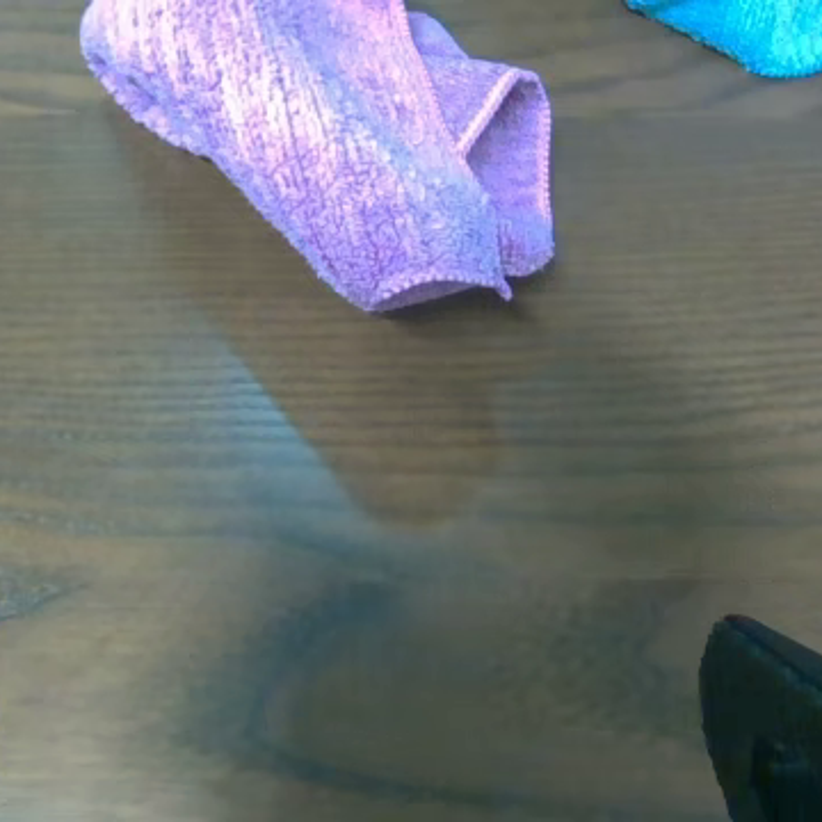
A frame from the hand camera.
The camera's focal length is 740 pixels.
**Distance and direction, both horizontal and vertical, from the gripper's aim to the purple cloth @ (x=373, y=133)? (in cm)**
Relative to where the gripper currently aims, the purple cloth lies 1.1 centimetres right and 5.6 centimetres up.

**What forward distance along the gripper's axis separates the fingertips from the purple cloth? (in cm)**
Along the gripper's pointing direction, the purple cloth lies ahead of the fingertips by 13.2 centimetres.

